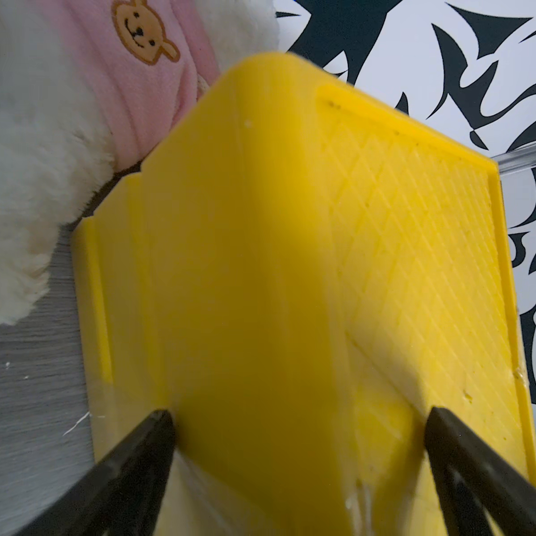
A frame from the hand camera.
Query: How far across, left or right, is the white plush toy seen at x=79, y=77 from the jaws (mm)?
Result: left: 116 millimetres
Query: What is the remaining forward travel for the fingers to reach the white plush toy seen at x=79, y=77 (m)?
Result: 0.123 metres
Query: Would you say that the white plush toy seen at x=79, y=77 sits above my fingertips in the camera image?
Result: yes
